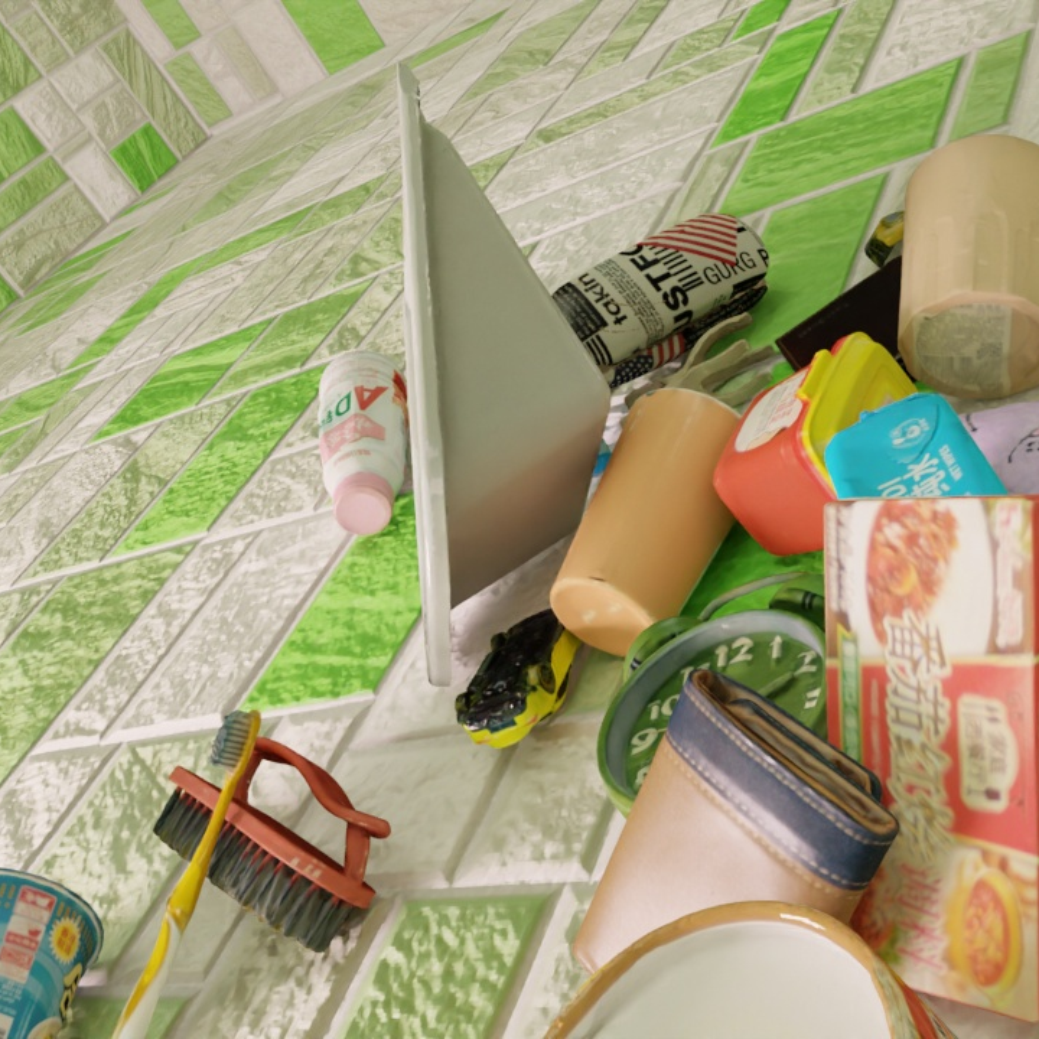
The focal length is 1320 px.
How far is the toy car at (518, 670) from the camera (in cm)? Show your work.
Edges: (466, 732), (572, 633)
Physical size across the view ≈ 7.1 cm
Size in the image = √((572 - 466)² + (732 - 633)²) = 145 px
Depth = focal length × physical size / size in the image = 1320 × 7.1 / 145 = 64.6 cm
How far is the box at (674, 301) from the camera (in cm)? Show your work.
Edges: (580, 342), (761, 239)
Physical size across the view ≈ 13.4 cm
Size in the image = √((761 - 580)² + (342 - 239)²) = 208 px
Depth = focal length × physical size / size in the image = 1320 × 13.4 / 208 = 85.0 cm
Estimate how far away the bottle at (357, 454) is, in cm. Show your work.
Edges: (359, 350), (367, 535)
Physical size across the view ≈ 13.5 cm
Size in the image = √((367 - 359)² + (535 - 350)²) = 185 px
Depth = focal length × physical size / size in the image = 1320 × 13.5 / 185 = 96.3 cm
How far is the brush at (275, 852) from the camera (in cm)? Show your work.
Edges: (173, 770), (369, 911)
Physical size across the view ≈ 11.3 cm
Size in the image = √((369 - 173)² + (911 - 770)²) = 241 px
Depth = focal length × physical size / size in the image = 1320 × 11.3 / 241 = 61.9 cm
